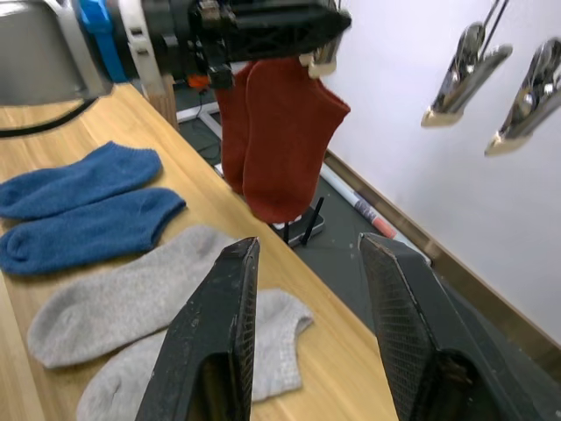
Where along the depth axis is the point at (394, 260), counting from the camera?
0.077 metres
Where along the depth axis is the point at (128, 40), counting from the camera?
0.199 metres
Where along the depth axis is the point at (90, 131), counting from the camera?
0.543 metres
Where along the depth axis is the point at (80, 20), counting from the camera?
0.187 metres
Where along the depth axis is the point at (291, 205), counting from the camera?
0.442 metres
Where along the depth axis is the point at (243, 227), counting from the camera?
0.424 metres
